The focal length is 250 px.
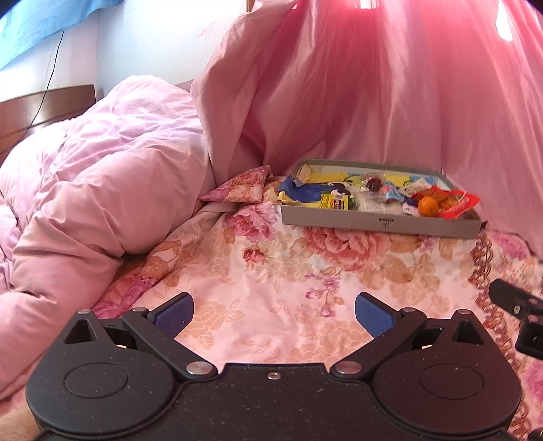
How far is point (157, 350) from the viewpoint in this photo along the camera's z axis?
6.4 cm

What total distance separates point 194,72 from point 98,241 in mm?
797

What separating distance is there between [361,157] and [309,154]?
0.139m

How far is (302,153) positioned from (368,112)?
211mm

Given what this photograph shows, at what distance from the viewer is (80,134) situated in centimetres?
40.3

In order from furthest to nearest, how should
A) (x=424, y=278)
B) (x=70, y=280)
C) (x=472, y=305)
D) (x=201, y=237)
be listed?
(x=201, y=237)
(x=424, y=278)
(x=472, y=305)
(x=70, y=280)

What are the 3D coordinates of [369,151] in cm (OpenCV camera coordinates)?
(23.8, -20.9, 58.7)

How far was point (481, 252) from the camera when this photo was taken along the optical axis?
0.330 m

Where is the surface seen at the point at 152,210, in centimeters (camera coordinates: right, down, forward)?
(-20.2, -3.9, 38.4)

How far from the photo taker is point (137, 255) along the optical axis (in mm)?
417

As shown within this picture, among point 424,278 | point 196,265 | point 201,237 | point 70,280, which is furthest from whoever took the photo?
point 201,237

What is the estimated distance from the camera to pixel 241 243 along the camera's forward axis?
0.444 m

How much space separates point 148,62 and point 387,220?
1.125 meters

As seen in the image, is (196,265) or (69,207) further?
(196,265)

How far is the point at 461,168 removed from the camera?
51.1 centimetres

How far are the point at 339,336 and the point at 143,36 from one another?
1.310 m

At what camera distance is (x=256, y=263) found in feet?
1.343

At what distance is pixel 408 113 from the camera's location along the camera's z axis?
478 mm

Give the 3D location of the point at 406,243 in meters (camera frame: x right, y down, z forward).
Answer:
(0.214, 0.015, 0.376)

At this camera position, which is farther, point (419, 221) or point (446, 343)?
point (419, 221)

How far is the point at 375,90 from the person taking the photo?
21.75 inches

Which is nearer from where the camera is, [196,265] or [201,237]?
[196,265]

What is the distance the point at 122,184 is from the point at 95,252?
109 mm
